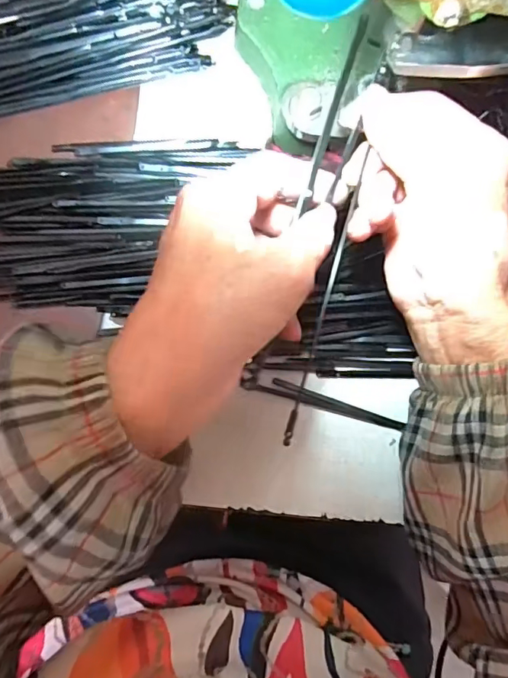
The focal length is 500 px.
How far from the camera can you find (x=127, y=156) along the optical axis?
30.0 cm

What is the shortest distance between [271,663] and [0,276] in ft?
0.89

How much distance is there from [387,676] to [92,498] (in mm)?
215

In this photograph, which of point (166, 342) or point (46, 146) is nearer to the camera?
point (166, 342)

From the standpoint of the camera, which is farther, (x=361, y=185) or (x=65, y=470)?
(x=361, y=185)

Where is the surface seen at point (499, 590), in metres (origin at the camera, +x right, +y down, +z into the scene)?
(0.122, 0.125, 0.246)

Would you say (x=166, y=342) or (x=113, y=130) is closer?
(x=166, y=342)

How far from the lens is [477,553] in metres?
0.23

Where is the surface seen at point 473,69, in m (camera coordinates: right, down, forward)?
(0.100, -0.123, 0.227)

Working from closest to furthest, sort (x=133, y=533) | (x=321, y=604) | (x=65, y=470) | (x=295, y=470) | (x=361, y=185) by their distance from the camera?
(x=65, y=470), (x=133, y=533), (x=361, y=185), (x=295, y=470), (x=321, y=604)

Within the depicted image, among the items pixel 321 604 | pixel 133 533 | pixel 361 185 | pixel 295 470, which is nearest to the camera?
pixel 133 533

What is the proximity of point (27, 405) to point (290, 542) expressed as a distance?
0.36 metres

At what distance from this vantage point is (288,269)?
18.2cm

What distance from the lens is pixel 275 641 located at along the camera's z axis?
0.977ft

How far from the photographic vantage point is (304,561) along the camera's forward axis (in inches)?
17.74

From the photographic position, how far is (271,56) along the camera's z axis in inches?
11.91

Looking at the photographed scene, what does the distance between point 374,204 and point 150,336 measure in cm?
13.6

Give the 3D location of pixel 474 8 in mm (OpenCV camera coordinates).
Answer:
(76, -114, 172)

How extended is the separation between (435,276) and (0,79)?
0.885 feet

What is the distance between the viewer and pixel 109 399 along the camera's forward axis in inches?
6.65

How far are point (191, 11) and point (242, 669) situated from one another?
15.00 inches

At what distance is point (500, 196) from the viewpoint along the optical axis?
0.730 feet

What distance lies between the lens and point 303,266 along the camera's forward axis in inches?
7.33
